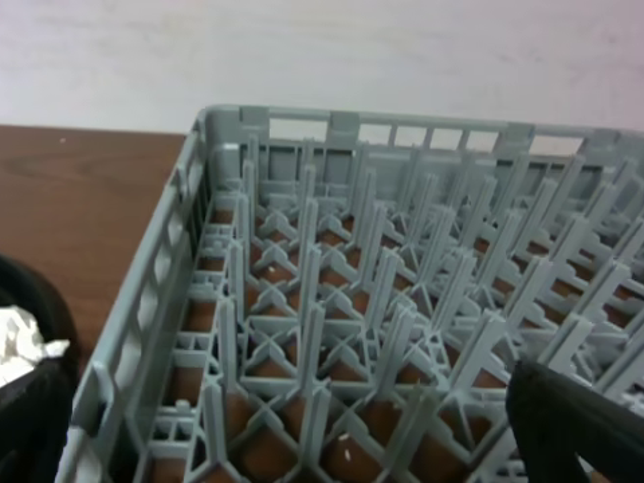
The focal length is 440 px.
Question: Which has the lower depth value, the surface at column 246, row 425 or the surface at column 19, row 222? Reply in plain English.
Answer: The surface at column 246, row 425 is in front.

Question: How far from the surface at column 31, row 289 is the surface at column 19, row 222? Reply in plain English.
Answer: Close to 13.5 centimeters.

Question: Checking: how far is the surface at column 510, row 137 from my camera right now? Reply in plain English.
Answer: Roughly 48.5 centimeters from the viewpoint.

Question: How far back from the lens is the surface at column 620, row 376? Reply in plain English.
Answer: Estimated at 30.6 centimeters.

